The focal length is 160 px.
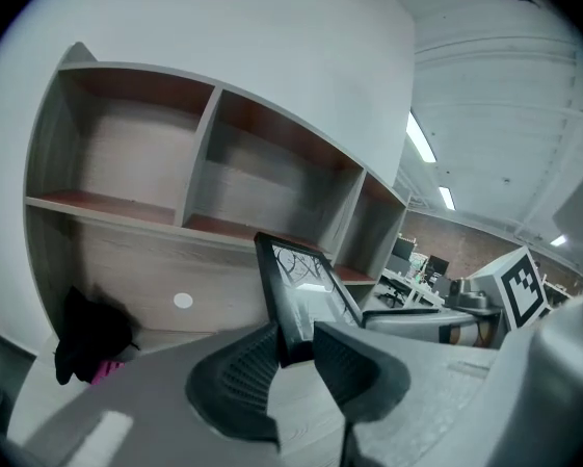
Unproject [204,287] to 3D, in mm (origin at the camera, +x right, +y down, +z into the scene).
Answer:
(-222, 134, 352)

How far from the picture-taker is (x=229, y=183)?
0.32 metres

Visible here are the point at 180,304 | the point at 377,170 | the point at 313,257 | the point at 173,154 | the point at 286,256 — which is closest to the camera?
the point at 286,256

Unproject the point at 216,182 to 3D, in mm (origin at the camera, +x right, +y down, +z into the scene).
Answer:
(-159, -110, 311)

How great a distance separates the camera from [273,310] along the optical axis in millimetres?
112

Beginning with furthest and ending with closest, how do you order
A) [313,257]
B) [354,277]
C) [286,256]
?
[354,277]
[313,257]
[286,256]

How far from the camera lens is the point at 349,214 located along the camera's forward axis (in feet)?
1.09

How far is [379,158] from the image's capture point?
503 millimetres

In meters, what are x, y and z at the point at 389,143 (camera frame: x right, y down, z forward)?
(0.373, -0.355, 0.506)

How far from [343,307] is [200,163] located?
29.4 centimetres

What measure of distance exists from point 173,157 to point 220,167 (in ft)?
0.33

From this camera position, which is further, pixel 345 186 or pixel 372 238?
pixel 372 238

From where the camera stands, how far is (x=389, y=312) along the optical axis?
0.13 m

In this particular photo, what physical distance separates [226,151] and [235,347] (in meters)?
0.35

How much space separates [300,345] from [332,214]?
1.053 feet

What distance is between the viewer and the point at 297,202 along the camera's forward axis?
0.41 metres

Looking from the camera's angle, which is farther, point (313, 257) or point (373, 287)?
point (373, 287)

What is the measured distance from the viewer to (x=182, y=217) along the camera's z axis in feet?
0.62

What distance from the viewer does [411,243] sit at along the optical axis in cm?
198.3

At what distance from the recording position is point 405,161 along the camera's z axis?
8.204 ft

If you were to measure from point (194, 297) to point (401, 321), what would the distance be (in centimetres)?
42.9

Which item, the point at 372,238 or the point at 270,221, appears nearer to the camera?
the point at 270,221

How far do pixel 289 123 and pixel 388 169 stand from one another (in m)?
0.50
